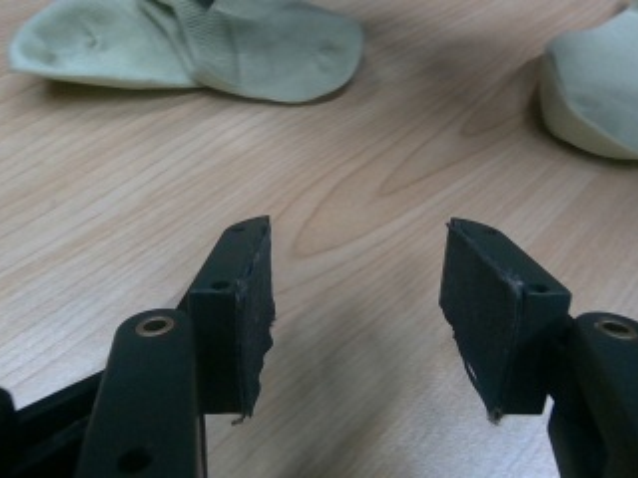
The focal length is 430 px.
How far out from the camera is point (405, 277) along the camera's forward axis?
13.2 cm

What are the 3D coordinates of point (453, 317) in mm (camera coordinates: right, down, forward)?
(29, 17, 94)

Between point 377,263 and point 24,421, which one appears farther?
point 377,263

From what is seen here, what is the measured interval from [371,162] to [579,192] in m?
0.079

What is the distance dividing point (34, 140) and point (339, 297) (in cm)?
11.7

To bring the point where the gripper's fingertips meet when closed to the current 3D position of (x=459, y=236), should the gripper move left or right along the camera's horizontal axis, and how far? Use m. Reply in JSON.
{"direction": "right", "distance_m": 0.020}

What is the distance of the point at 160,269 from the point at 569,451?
106 millimetres

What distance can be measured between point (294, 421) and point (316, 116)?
11.3cm

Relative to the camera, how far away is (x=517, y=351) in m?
0.072

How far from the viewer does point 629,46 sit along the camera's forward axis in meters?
0.218

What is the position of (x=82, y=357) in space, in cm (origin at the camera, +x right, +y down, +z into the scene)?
(-6.0, 3.0, 10.9)

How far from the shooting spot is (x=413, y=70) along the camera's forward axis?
195 millimetres

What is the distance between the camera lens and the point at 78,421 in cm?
6.3

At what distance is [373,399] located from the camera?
0.363 feet

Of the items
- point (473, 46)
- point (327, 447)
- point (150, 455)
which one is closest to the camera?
point (150, 455)

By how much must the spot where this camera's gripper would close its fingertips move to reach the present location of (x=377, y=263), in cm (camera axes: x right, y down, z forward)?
(0.9, 0.0, 2.1)

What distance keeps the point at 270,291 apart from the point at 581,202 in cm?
12.7

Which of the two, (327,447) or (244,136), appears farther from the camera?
(244,136)

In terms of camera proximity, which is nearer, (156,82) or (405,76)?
(156,82)

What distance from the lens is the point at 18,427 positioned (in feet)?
0.188

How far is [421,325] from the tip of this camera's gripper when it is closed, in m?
0.028

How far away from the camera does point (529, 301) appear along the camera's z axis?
2.73 inches

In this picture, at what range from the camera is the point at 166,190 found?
0.142 metres

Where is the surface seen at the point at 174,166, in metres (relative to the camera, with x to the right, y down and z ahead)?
(-0.049, -0.025, 0.148)

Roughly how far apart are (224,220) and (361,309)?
0.051 meters

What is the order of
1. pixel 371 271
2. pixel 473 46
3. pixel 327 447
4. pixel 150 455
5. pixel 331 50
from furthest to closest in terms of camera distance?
pixel 473 46, pixel 331 50, pixel 371 271, pixel 327 447, pixel 150 455

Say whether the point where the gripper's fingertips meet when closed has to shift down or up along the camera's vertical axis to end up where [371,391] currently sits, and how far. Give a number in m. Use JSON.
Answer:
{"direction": "down", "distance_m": 0.032}
